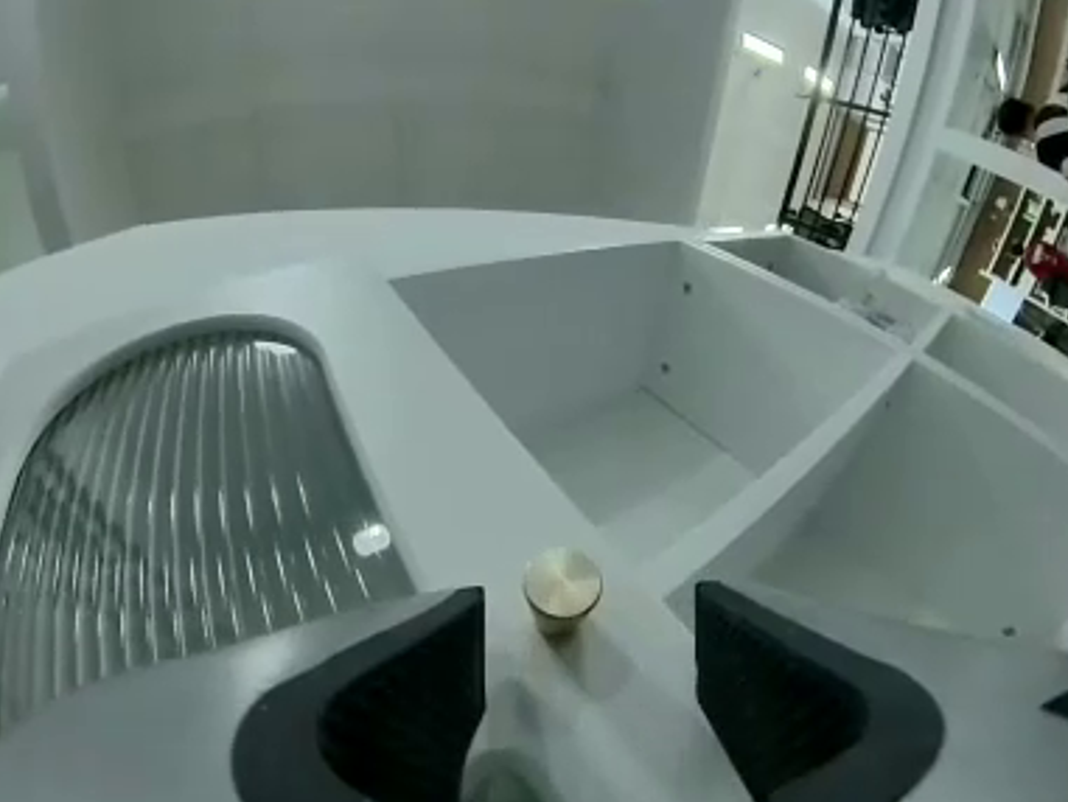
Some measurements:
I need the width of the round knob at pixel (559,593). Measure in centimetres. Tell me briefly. About 2.0 cm, judging by the image.
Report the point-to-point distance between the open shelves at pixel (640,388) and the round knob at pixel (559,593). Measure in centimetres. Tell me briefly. About 59.8 cm.
